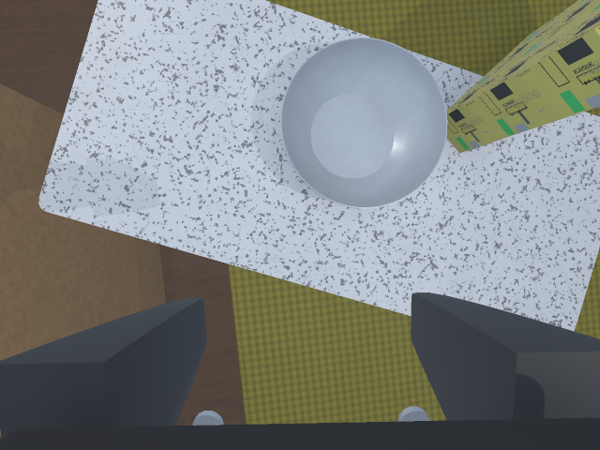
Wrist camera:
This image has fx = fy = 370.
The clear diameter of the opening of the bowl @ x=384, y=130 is 0.166 metres.
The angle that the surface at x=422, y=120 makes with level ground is 56°.
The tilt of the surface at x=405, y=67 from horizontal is 72°.
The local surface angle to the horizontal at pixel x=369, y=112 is 0°.
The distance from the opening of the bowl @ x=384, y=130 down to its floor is 0.057 metres.
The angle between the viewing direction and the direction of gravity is 5°.
